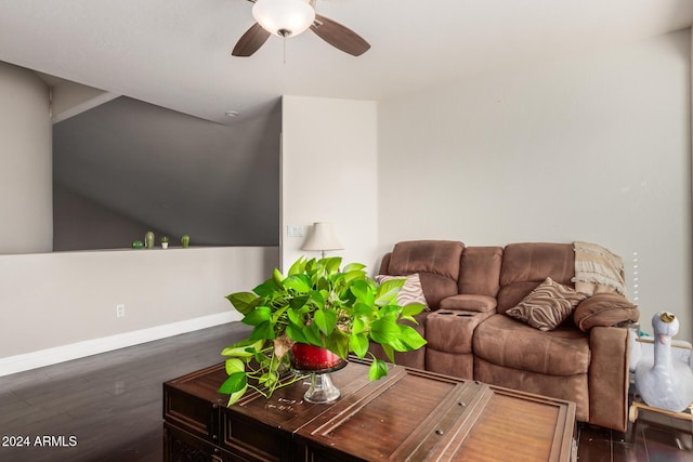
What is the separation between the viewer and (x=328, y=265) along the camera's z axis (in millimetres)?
1313

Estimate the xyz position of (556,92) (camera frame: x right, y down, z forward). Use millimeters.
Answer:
(1698, -1123, 3131)

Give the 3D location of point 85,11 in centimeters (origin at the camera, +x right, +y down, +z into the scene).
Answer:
(-157, -132, 231)

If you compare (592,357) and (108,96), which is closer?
(592,357)

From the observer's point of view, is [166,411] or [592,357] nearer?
[166,411]

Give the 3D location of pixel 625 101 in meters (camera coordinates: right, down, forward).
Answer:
(2.08, -0.97, 2.88)

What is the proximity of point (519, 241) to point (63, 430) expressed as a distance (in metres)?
3.38

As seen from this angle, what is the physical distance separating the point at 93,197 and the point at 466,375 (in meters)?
8.43

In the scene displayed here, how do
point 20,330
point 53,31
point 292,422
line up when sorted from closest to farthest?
point 292,422, point 53,31, point 20,330

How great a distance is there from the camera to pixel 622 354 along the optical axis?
200 cm

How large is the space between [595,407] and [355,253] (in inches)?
94.0

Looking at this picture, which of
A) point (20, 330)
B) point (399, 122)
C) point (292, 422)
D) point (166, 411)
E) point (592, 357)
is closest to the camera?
point (292, 422)

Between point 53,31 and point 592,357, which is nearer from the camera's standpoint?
point 592,357

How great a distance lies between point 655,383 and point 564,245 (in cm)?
111

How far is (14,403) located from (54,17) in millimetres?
2438

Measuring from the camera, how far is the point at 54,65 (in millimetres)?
3000

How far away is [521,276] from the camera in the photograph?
115 inches

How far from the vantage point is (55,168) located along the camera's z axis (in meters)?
7.48

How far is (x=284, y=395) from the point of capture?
53.6 inches

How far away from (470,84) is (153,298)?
376cm

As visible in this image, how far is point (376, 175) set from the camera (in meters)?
4.07

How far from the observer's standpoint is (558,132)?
3.13m

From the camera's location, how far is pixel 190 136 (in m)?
5.13
